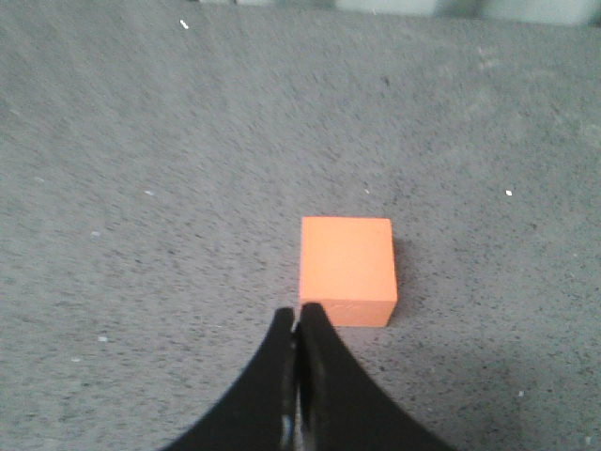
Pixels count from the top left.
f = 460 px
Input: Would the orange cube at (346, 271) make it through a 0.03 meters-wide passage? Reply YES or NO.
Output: NO
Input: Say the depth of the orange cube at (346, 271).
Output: It's 30.1 centimeters away.
